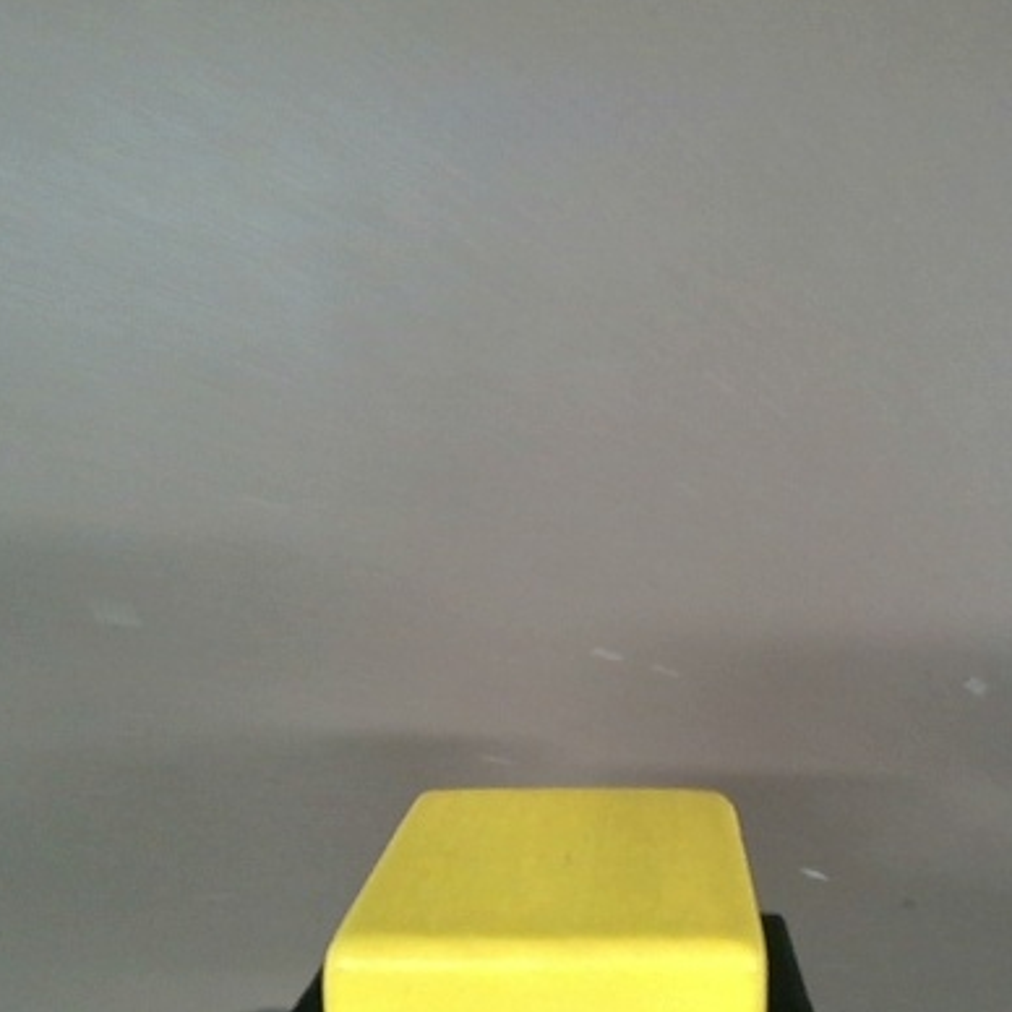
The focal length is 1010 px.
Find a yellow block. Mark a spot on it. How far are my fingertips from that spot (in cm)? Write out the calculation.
Where the fingertips would meet: at (576, 968), depth: about 16.4 cm
Yellow block: at (546, 961), depth: about 10.9 cm
Ahead = object depth - fingertip depth = 10.9 - 16.4 = -5.5 cm
Right of the fingertips: about 0.0 cm
Down from the fingertips: about -2.1 cm
Total distance = sqrt(ahead^2 + right^2 + down^2) = sqrt((-5.5)^2 + 0.0^2 + (-2.1)^2) = 5.9 cm
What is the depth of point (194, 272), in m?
0.214
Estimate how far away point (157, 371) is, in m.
0.217
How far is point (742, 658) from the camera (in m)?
0.222
